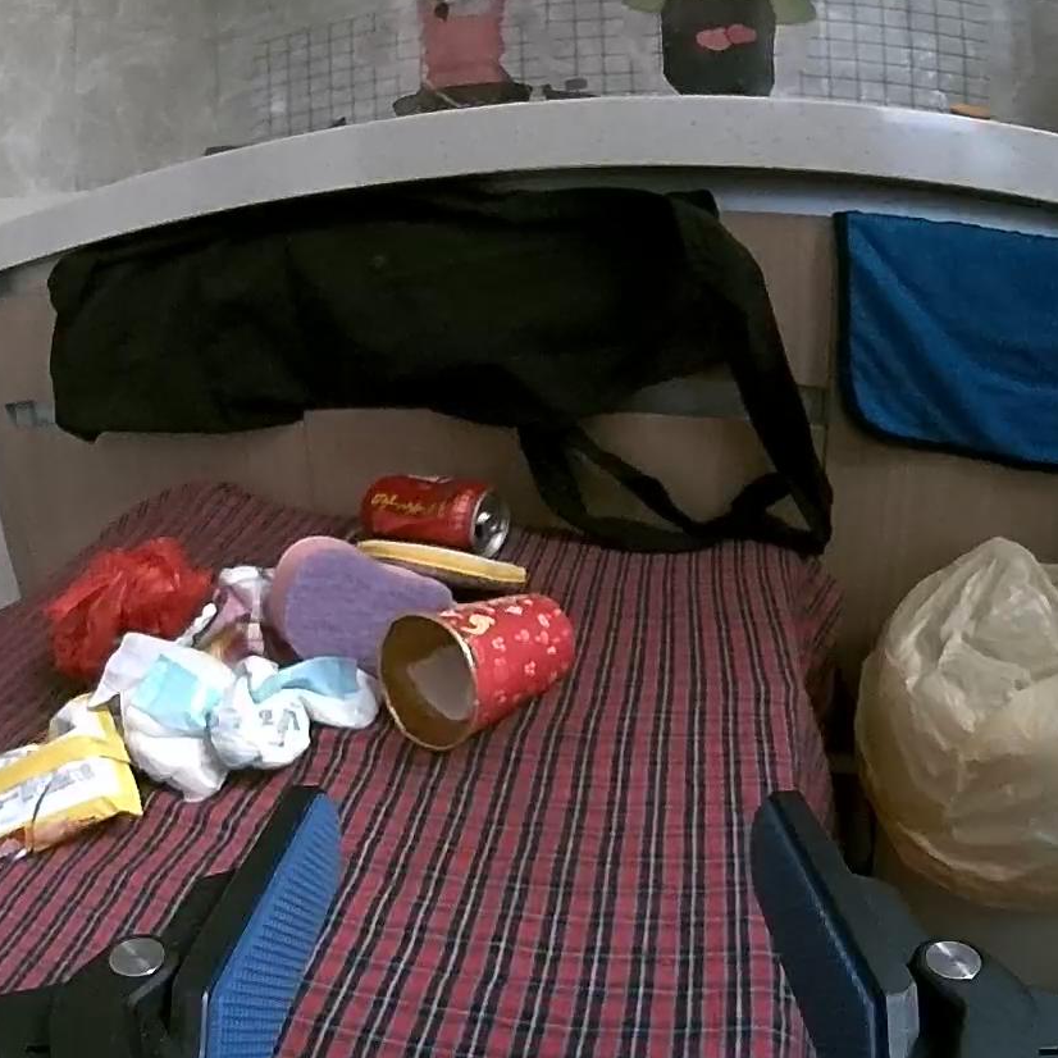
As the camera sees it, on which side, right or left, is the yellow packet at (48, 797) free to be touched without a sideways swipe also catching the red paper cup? Left
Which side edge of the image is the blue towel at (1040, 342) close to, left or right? Right
